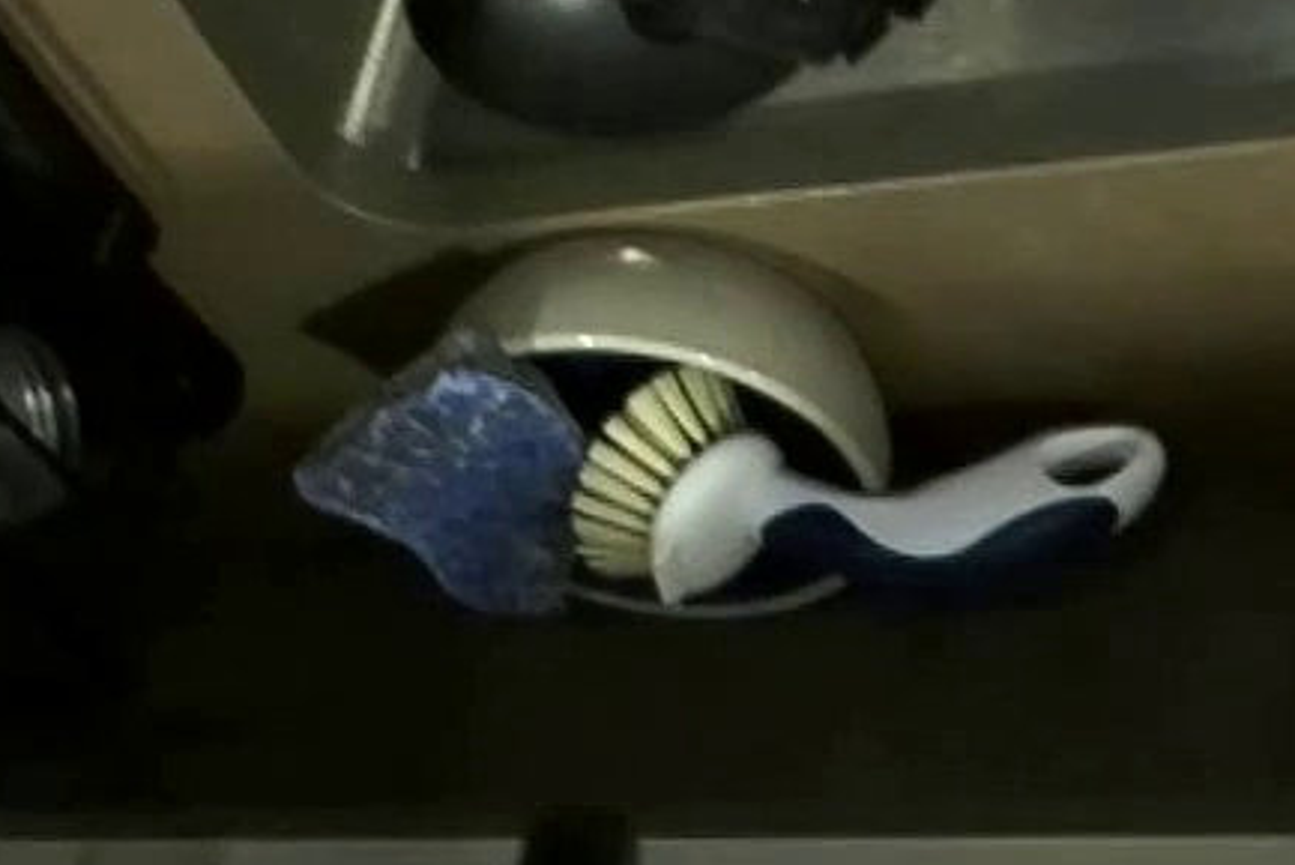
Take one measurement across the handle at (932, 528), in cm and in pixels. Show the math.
Actual size ~ 10.2 cm
Opposite edges: (772, 553), (1154, 495)
Apparent size = sqrt((1154 - 772)**2 + (553 - 495)**2) = 386 px
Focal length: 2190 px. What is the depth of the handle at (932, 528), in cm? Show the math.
Distance = focal length * actual size / apparent size = 2190 * 10.2 / 386 = 57.9 cm
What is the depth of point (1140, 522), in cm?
62.6
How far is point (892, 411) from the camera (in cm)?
62.1
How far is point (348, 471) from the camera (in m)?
0.55
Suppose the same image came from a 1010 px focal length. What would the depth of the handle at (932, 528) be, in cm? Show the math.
Distance = focal length * actual size / apparent size = 1010 * 10.2 / 386 = 26.7 cm
